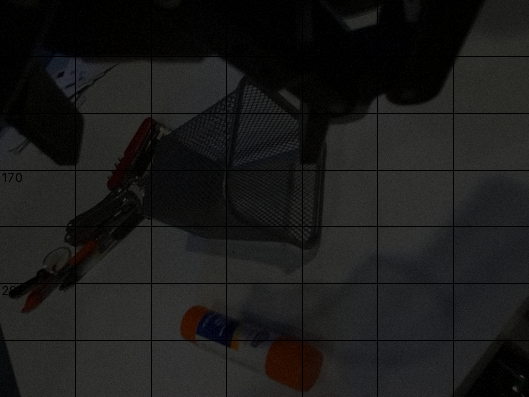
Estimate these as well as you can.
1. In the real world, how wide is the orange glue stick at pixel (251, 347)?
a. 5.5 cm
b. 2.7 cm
b
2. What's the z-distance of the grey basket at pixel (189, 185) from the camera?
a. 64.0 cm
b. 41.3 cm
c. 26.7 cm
c
